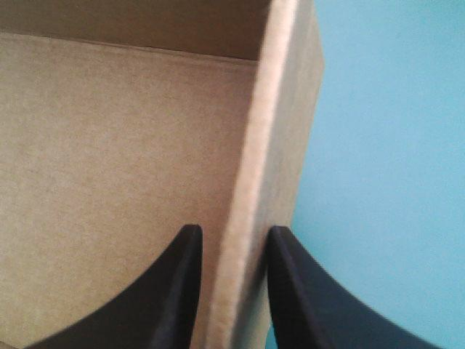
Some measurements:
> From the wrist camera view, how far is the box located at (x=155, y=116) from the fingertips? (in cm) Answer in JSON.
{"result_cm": 7.9}
